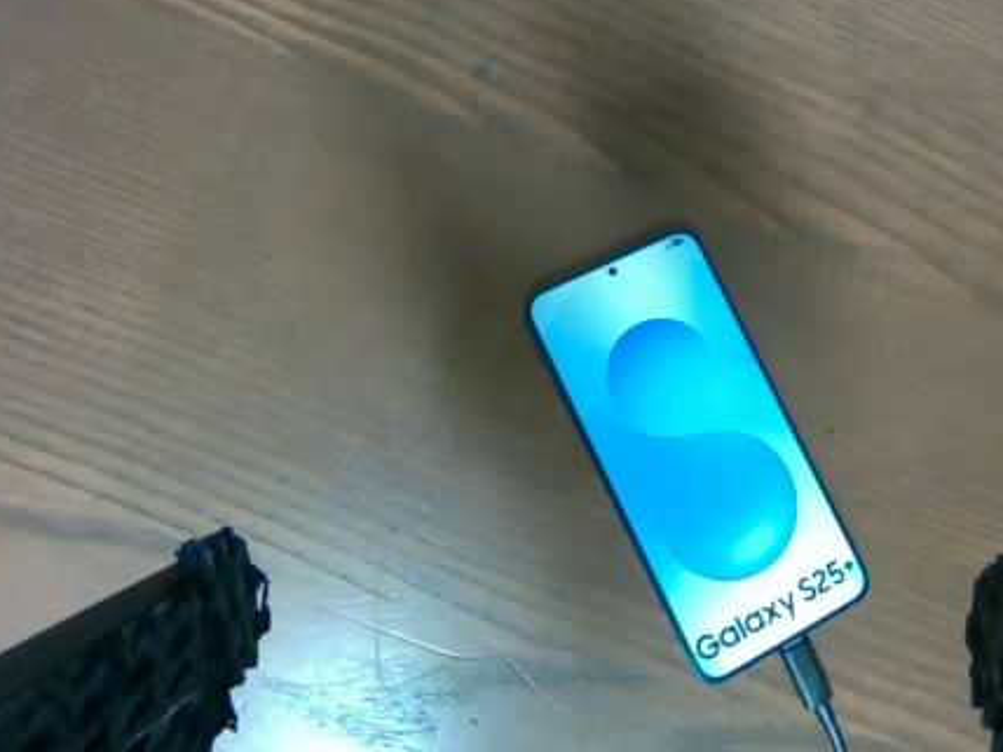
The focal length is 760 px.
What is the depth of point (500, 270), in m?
0.295
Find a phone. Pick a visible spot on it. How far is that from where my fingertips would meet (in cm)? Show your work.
Where the fingertips would meet: pixel (608, 600), depth: about 9.5 cm
Phone: pixel (746, 551), depth: about 28.1 cm
Ahead = object depth - fingertip depth = 28.1 - 9.5 = 18.6 cm
Right of the fingertips: about 4.9 cm
Down from the fingertips: about 4.8 cm
Total distance = sqrt(ahead^2 + right^2 + down^2) = sqrt(18.6^2 + 4.9^2 + 4.8^2) = 19.8 cm
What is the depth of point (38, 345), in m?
0.263
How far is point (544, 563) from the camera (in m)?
0.277
